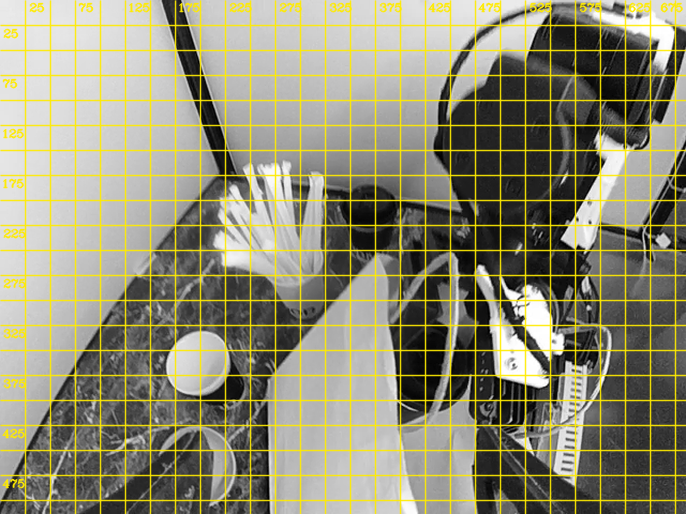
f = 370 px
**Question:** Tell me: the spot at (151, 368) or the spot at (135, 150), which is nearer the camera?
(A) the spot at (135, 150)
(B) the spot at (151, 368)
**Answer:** B

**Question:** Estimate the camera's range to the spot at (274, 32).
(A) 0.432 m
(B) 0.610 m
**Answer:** B

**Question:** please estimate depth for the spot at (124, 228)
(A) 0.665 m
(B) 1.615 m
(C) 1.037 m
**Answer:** A

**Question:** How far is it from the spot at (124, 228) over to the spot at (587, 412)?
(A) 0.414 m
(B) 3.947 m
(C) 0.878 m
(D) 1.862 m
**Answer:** C

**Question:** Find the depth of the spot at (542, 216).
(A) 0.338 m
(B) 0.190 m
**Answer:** B

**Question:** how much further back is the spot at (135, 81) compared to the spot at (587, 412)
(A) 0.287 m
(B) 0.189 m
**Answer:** B

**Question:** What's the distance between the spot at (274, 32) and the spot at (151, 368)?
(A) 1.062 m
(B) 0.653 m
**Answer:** B

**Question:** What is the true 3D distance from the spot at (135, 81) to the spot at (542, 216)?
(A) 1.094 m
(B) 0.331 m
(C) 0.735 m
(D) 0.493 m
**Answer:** C

